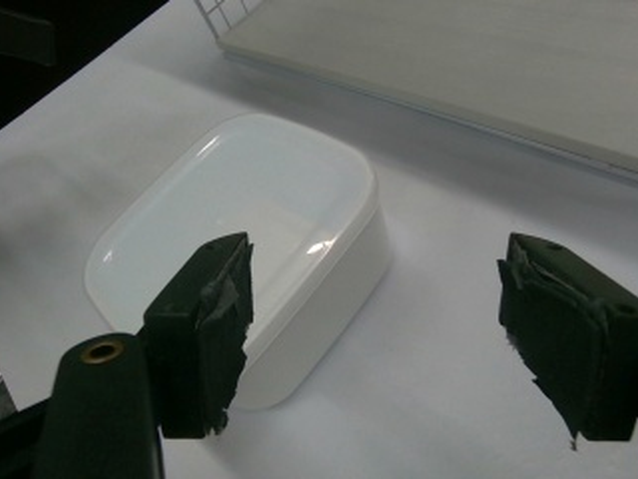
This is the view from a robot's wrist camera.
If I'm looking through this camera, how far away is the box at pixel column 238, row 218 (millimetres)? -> Approx. 196 mm.
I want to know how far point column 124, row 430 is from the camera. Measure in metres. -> Approx. 0.053 m.
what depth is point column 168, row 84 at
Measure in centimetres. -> Approx. 41.2 cm.
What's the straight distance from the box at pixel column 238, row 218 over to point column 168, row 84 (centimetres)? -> Approx. 27.6 cm.
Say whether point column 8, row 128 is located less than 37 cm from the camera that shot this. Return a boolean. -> False
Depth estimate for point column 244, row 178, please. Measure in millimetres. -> Approx. 208 mm.
